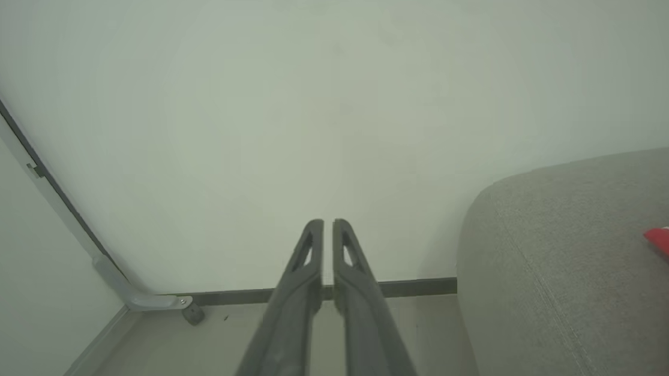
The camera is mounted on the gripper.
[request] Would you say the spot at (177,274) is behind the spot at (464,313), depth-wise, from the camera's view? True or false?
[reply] True
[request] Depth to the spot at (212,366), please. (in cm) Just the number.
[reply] 65.9
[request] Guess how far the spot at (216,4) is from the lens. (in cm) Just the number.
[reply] 48.3
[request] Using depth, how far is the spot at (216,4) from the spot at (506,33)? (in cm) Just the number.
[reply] 43.3
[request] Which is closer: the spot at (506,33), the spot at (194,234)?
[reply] spot at (506,33)
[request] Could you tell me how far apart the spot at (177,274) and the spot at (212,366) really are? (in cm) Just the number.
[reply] 28.2
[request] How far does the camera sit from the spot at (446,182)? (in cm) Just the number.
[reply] 55.0
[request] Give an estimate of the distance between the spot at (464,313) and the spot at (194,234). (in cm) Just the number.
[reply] 63.0
